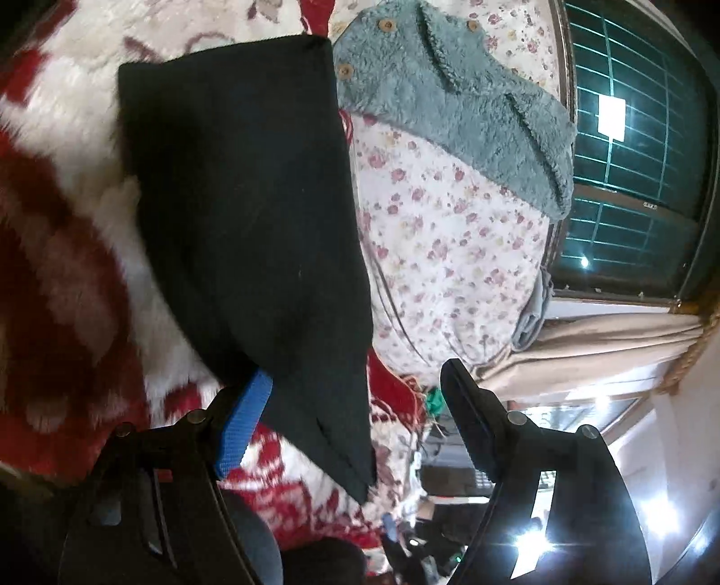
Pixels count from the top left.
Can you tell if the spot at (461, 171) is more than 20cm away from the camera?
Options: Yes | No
Yes
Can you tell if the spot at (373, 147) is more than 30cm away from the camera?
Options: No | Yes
Yes
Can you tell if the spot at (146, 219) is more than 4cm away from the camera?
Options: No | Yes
Yes
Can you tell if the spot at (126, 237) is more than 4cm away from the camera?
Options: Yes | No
Yes
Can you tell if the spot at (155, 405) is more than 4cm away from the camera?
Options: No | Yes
Yes
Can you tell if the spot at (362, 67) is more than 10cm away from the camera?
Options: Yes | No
Yes
